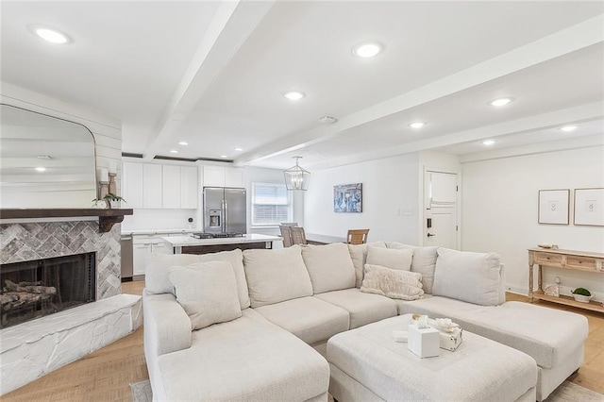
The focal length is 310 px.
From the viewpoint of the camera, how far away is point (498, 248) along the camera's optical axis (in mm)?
5238

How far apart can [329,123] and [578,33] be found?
91.7 inches

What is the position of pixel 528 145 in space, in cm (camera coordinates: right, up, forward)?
(352, 86, 479)

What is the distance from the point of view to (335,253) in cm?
338

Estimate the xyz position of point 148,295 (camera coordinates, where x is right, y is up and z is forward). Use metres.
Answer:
(-1.21, -0.75, 2.43)

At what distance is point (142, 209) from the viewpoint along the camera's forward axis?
20.5 ft

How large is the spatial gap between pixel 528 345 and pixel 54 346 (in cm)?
360

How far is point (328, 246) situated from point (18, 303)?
114 inches

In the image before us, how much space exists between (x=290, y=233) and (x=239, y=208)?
187 cm

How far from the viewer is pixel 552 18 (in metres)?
1.75

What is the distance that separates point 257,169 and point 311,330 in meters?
5.53

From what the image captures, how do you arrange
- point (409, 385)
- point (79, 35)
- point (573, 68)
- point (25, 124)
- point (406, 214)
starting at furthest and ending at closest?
point (406, 214), point (25, 124), point (573, 68), point (79, 35), point (409, 385)

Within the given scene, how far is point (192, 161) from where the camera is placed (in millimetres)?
6566

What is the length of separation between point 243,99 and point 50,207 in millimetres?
2111

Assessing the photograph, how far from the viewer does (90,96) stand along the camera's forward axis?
9.76ft

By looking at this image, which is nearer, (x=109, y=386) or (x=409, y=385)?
(x=409, y=385)

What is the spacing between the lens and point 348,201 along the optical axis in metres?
6.48

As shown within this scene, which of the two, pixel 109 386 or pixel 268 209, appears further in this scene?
pixel 268 209

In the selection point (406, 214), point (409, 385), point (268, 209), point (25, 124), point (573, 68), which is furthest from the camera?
point (268, 209)

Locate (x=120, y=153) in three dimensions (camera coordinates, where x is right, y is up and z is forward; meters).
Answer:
(-2.24, 0.59, 3.81)

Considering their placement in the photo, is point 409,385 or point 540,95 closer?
point 409,385

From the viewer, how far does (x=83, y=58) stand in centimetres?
222

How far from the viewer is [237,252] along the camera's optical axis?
283cm
